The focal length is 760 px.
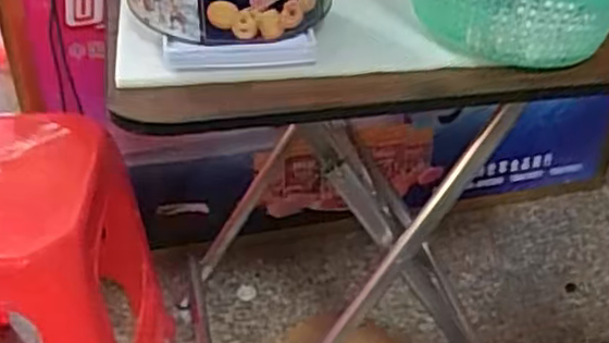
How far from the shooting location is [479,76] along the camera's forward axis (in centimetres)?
69.6

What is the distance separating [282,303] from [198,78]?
33.08 inches

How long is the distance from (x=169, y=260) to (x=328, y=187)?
1.091 feet

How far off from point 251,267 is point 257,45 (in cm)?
86.7

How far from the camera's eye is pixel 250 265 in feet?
4.87

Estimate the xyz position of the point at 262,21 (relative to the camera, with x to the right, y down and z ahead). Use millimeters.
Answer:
(-36, -130, 660)

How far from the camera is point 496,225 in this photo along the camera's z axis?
64.14 inches

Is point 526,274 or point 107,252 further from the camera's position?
point 526,274

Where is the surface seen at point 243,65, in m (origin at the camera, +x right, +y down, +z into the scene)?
(-0.054, -0.094, 0.680)

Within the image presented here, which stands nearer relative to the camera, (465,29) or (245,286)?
(465,29)

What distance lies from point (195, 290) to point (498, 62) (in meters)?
0.87

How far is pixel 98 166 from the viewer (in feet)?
3.90

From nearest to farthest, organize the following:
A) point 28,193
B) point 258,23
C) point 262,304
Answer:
point 258,23 < point 28,193 < point 262,304

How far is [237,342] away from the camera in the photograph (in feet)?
4.49

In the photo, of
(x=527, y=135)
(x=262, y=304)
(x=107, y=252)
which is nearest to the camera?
(x=107, y=252)

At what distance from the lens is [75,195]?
114.9 centimetres

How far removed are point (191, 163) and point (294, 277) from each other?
1.014 ft

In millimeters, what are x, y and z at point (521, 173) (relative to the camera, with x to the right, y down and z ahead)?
(476, 5, 1640)

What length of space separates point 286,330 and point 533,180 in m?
0.67

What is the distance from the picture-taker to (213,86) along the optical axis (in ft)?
2.26

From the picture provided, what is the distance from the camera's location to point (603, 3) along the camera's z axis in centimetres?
65.2

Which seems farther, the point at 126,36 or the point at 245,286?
the point at 245,286

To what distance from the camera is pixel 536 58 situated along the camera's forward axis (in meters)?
0.69
